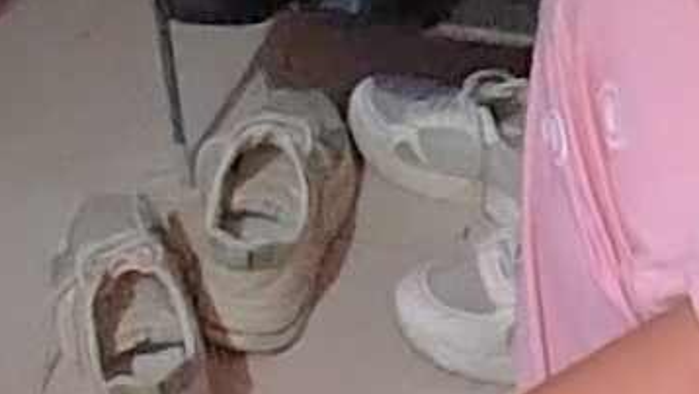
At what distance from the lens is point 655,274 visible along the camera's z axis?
0.423 m

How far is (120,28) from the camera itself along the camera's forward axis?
3.729 feet

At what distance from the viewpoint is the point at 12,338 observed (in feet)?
2.993

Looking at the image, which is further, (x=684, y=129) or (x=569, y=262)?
(x=569, y=262)

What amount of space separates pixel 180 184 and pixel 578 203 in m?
0.595

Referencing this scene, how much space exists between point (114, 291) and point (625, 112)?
494 millimetres

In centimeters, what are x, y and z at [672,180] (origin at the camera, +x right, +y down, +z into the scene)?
(11.1, -0.6, 41.7)

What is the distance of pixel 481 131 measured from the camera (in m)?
0.923

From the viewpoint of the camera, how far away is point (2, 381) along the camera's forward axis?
2.931 ft

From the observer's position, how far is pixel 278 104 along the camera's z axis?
0.984 m

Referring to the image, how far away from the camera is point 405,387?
3.357ft

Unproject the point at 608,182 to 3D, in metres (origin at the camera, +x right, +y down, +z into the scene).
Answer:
(0.094, -0.005, 0.437)

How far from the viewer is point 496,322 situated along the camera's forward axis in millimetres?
830

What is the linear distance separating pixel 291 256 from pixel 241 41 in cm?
22.6

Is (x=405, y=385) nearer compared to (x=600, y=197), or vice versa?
(x=600, y=197)

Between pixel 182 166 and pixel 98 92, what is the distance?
130mm

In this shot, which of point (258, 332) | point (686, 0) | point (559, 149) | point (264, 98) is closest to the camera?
point (686, 0)

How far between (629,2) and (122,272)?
497 mm

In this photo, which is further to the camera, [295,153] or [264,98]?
[264,98]

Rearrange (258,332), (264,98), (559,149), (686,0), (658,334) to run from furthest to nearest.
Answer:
(264,98), (258,332), (559,149), (686,0), (658,334)

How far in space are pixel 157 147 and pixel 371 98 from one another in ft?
0.689

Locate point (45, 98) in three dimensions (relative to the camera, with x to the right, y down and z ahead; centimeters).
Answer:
(-27.0, -8.8, 105.7)

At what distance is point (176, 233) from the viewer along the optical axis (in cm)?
96.4
